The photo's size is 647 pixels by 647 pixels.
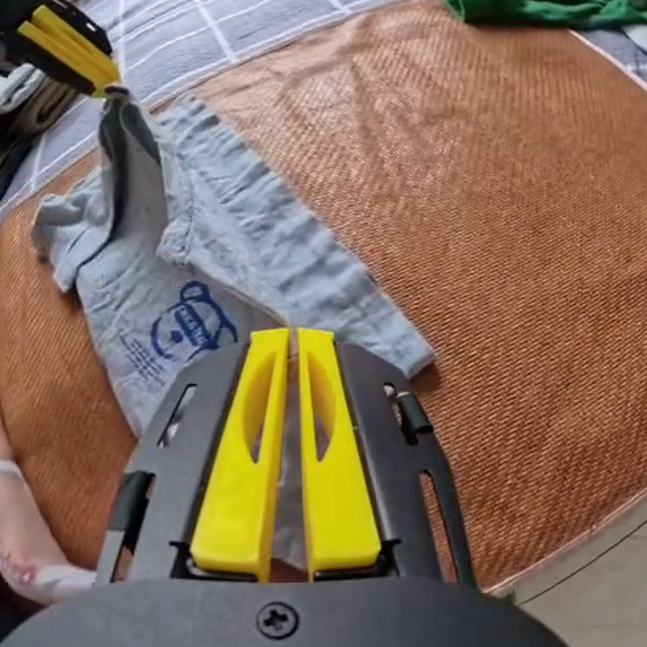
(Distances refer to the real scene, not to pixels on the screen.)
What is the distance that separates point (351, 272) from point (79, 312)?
1.112 feet

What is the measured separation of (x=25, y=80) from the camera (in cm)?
54.7

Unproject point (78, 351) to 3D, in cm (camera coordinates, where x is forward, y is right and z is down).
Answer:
(37.9, -29.1, 3.1)

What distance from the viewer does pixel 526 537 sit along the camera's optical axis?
0.764ft

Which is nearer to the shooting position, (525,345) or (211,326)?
(525,345)

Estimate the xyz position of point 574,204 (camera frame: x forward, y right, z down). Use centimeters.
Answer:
(31.8, 25.5, -12.3)

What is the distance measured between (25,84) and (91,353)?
2.276 ft

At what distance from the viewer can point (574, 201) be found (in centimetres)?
31.8

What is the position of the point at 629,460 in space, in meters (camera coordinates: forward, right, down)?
(0.231, 0.254, 0.109)

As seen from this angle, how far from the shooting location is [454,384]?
0.284 m

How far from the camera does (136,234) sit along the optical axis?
397 mm

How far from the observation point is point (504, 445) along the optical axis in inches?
10.22

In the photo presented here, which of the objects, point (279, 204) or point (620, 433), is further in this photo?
point (279, 204)

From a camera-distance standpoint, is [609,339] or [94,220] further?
[94,220]

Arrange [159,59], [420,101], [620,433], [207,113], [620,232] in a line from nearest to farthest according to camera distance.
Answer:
[620,433] → [620,232] → [420,101] → [207,113] → [159,59]

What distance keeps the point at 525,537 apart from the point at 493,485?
0.167 ft

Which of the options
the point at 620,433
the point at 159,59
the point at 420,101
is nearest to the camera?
the point at 620,433

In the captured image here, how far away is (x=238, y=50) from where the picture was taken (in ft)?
1.772

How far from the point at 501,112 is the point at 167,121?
47.2 cm

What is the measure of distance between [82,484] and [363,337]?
1.085 feet

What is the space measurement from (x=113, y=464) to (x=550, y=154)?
1.860ft

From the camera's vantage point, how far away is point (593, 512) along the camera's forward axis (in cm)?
22.8

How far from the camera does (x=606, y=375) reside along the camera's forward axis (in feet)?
0.850
